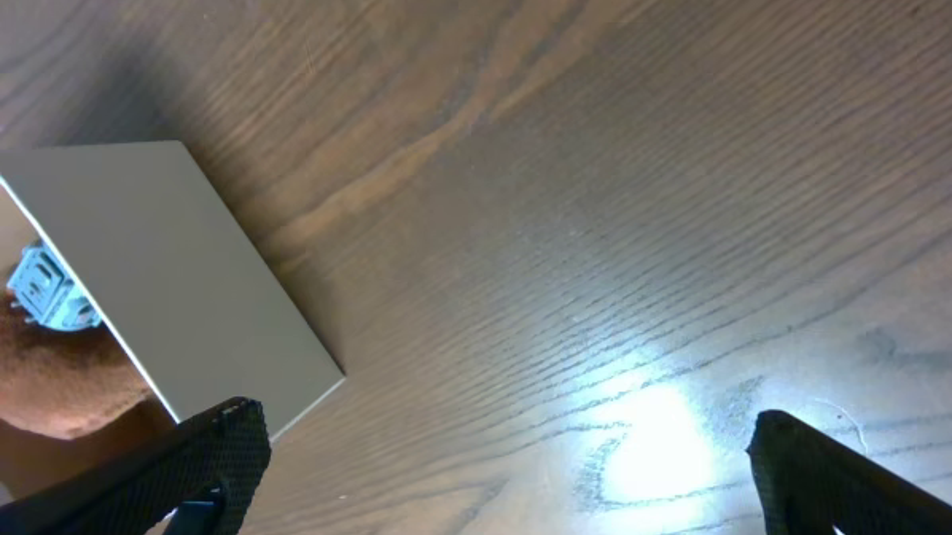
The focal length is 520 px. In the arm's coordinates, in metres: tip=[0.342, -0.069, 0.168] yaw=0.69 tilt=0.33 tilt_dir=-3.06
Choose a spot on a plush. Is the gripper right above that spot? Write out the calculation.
Plush: at (66, 402)
Where the gripper would land: (602, 242)
Error right in the picture ≈ -0.305 m
Error up in the picture ≈ -0.102 m
Picture right, in the arm's axes = (cos(yaw), sin(yaw)) = (cos(0.69), sin(0.69)) = (0.771, 0.637)
Picture up, in the arm's axes = (-sin(yaw), cos(yaw)) = (-0.637, 0.771)
Move = error right * picture right + error up * picture up = -0.305 * (0.771, 0.637) + (-0.102) * (-0.637, 0.771) = (-0.170, -0.273) m
Goal = tip + move = (0.342, -0.069) + (-0.170, -0.273) = (0.172, -0.342) m
Distance to move = sqrt((-0.170)^2 + (-0.273)^2) = 0.322 m
Lined up (within 0.02 m)? 0.322 >= 0.02, so no
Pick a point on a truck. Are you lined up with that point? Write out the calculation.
Truck: at (39, 290)
Where the gripper would land: (602, 242)
Error right in the picture ≈ -0.305 m
Error up in the picture ≈ -0.032 m
Picture right, in the arm's axes = (cos(yaw), sin(yaw)) = (cos(0.69), sin(0.69)) = (0.771, 0.637)
Picture up, in the arm's axes = (-sin(yaw), cos(yaw)) = (-0.637, 0.771)
Move = error right * picture right + error up * picture up = -0.305 * (0.771, 0.637) + (-0.032) * (-0.637, 0.771) = (-0.215, -0.219) m
Goal = tip + move = (0.342, -0.069) + (-0.215, -0.219) = (0.127, -0.288) m
Distance to move = sqrt((-0.215)^2 + (-0.219)^2) = 0.307 m
Lined up (within 0.02 m)? 0.307 >= 0.02, so no
